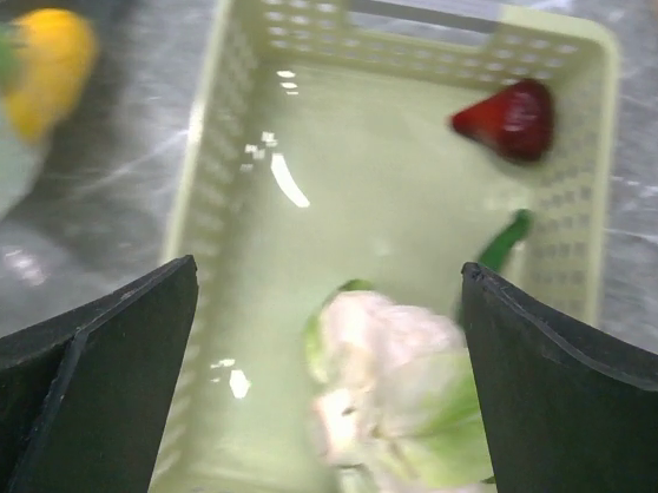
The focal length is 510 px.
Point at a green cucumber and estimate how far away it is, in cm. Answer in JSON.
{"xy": [502, 243], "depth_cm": 31.8}
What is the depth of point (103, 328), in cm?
9.4
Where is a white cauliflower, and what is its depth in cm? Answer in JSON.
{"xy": [390, 387], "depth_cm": 22.3}
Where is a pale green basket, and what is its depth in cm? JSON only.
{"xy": [425, 4], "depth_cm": 26.4}
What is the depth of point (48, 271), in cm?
32.2
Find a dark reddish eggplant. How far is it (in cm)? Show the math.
Position in the image: (508, 119)
Edge pixels: (493, 95), (528, 163)
Size in pixels = √((528 − 493)² + (163 − 95)²) = 76 px
Physical size ≈ 4.6 cm
Depth = focal length × physical size / size in pixels = 510 × 4.6 / 76 = 30.9 cm
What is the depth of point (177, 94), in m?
0.340
